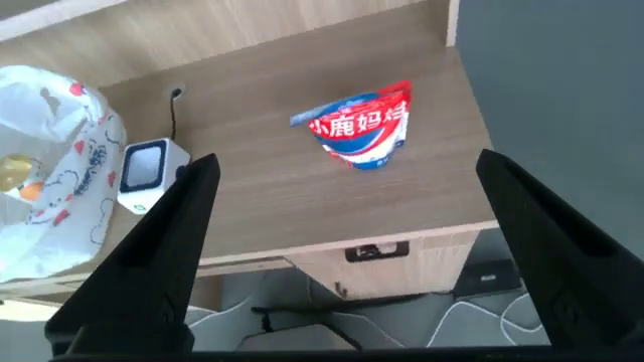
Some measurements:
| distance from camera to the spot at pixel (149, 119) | 0.68 meters |
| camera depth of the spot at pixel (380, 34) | 0.62 meters |
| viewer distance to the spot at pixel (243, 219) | 0.50 meters |
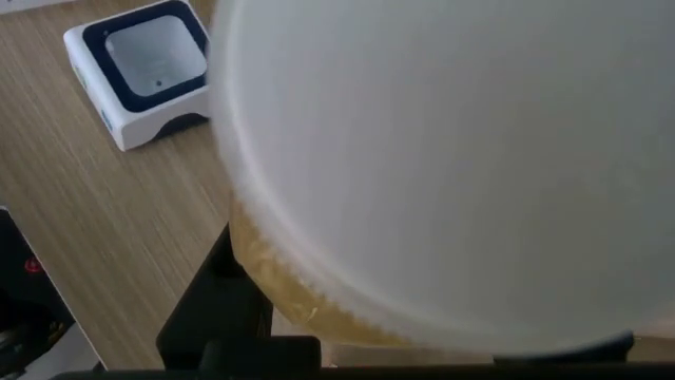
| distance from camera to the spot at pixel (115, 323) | 0.26 meters |
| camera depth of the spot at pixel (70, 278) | 0.25 meters |
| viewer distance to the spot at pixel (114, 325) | 0.25 meters |
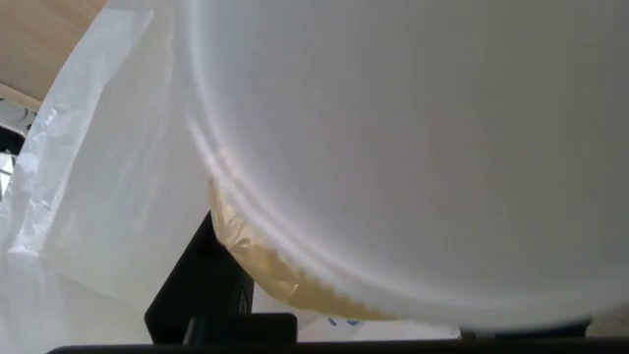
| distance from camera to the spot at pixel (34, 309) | 0.16 meters |
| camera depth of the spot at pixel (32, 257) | 0.15 meters |
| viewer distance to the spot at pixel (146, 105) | 0.14 meters |
